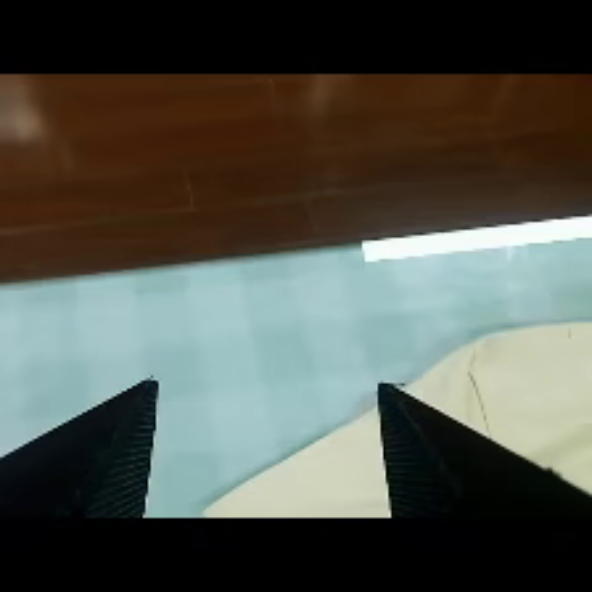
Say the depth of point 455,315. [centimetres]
Around 47.2 cm.
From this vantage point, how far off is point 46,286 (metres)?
Its depth is about 0.452 m.
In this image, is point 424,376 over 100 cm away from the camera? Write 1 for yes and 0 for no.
0
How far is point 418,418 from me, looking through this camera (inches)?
Maybe 4.1 in.
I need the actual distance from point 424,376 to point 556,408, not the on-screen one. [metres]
They're about 0.094 m apart.
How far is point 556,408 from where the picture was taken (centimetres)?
Maybe 44.3 cm.
